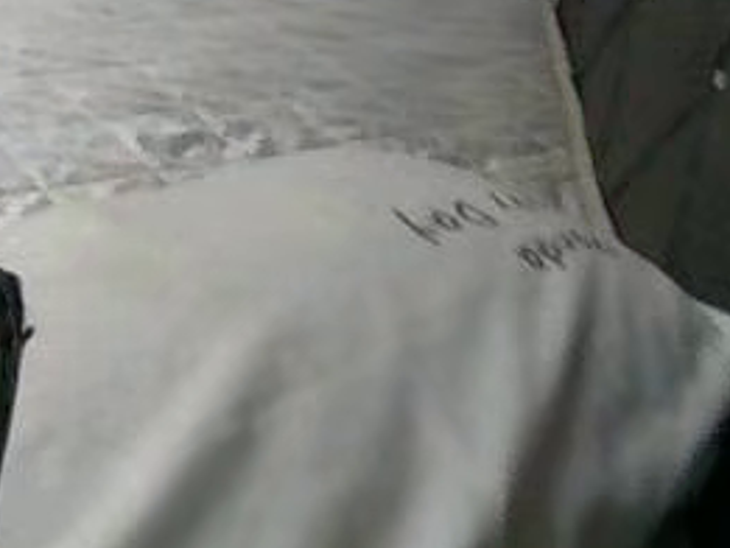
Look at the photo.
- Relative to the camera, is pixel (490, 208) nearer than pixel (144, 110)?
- Yep
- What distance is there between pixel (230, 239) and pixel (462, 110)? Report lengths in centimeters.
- A straight line from pixel (230, 239) to pixel (462, 110) would be 60.5 cm long.
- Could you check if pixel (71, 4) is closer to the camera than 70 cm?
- Nope
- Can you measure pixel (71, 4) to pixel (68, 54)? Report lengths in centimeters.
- From pixel (71, 4) to pixel (68, 54) it is 11.7 cm.
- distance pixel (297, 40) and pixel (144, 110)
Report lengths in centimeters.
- The distance from pixel (297, 40) to pixel (144, 110) is 23.9 cm.
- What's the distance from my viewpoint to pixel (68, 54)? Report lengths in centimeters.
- The range from the camera to pixel (68, 54) is 99.2 cm.
